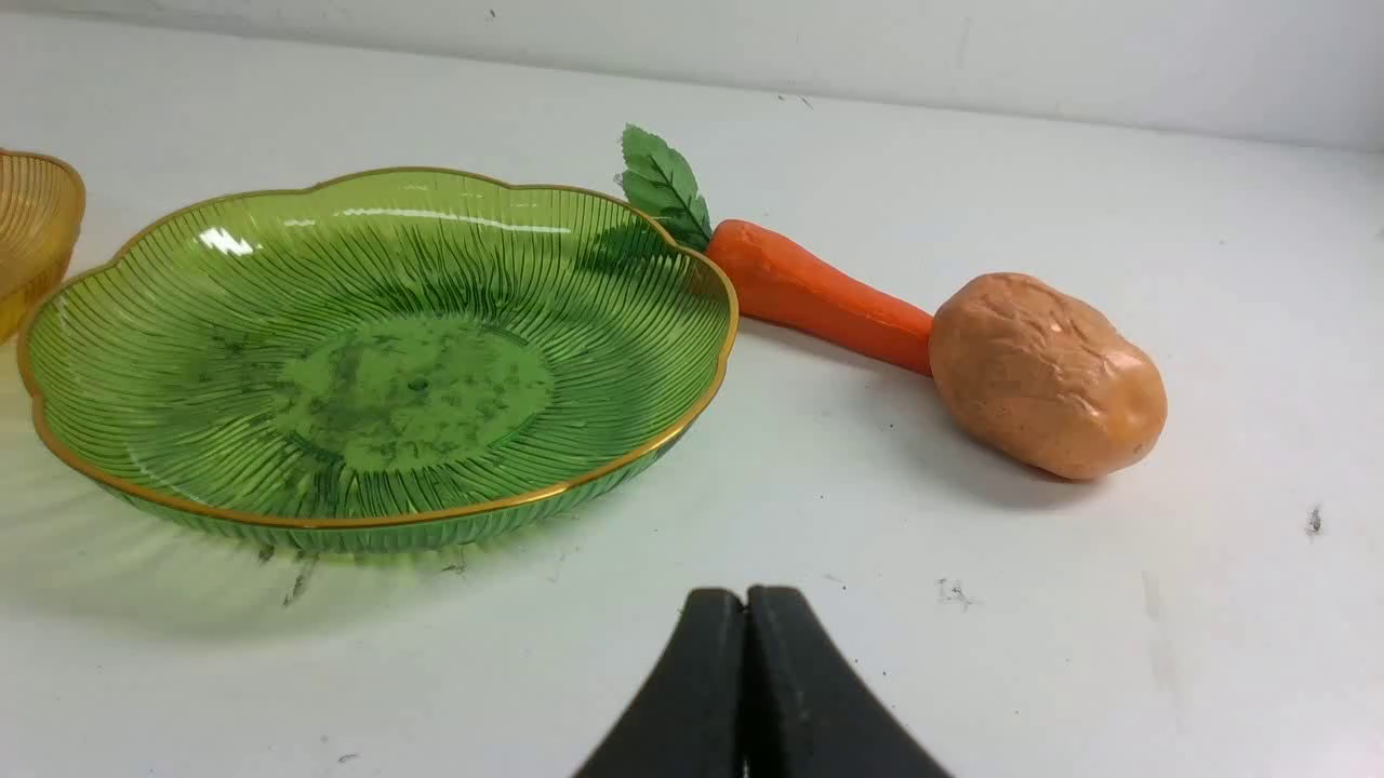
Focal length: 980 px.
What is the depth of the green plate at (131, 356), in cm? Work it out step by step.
Actual span ~ 24.3 cm
Edge pixels: (33, 423), (737, 304)
Apparent span = sqrt((737 - 33)**2 + (423 - 304)**2) = 714 px
Distance from the camera = focal length * actual span / apparent span = 980 * 24.3 / 714 = 33.4 cm
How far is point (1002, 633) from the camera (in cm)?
31.9
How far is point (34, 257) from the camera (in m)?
0.417
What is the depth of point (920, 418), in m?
0.415
